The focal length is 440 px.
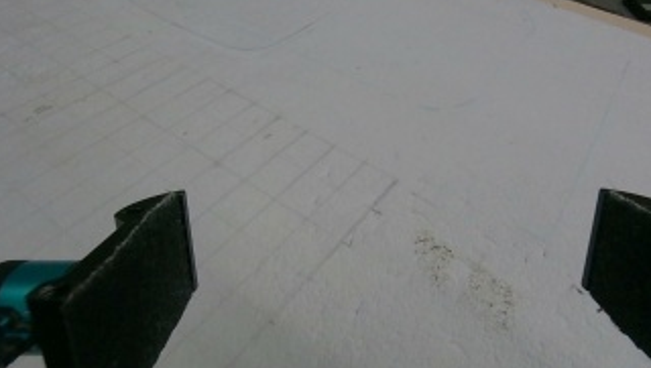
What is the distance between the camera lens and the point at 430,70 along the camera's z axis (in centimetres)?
29.2

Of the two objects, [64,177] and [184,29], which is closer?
[64,177]

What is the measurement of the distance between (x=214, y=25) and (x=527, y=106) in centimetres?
22.1

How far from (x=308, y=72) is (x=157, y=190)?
12.4 centimetres

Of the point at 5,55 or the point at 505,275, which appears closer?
the point at 505,275

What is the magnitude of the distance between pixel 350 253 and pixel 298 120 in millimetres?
93

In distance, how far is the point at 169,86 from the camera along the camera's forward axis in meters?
0.269

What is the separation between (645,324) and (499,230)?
0.127 meters

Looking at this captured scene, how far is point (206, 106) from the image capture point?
0.844 ft

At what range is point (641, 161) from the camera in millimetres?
238

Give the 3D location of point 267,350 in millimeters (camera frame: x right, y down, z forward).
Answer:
(-21, 61, 161)

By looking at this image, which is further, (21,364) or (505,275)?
(505,275)

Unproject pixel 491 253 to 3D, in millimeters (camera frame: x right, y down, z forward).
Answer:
(74, 31, 193)

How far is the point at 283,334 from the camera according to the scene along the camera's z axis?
16.6 centimetres

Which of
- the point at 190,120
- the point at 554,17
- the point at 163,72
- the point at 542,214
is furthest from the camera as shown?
the point at 554,17

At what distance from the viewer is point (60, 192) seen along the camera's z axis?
0.210 metres

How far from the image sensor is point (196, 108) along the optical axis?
256 mm

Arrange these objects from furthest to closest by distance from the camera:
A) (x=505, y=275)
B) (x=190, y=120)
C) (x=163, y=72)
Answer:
(x=163, y=72)
(x=190, y=120)
(x=505, y=275)

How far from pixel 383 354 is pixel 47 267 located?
0.121 meters

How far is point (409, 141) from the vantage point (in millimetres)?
243

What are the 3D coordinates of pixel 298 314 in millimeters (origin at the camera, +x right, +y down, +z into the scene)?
(-10, 51, 171)

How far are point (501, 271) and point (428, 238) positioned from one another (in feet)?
0.111

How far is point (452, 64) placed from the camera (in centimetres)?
29.9
